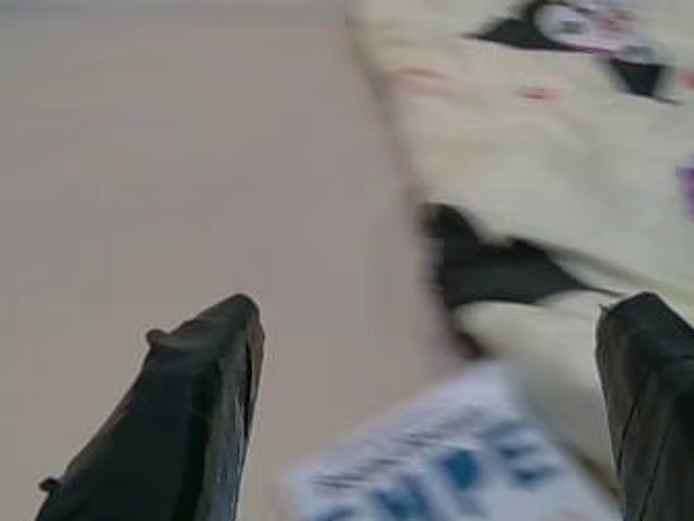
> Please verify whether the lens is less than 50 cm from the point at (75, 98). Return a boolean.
False
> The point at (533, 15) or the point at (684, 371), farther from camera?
The point at (533, 15)
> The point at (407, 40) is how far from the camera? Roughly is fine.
Around 80 cm
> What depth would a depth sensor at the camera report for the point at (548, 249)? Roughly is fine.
Around 55 cm
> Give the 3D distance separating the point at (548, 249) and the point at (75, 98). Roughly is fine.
Around 47 cm
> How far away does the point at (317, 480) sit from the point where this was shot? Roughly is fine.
Around 45 cm
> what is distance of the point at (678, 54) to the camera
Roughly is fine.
Around 80 cm
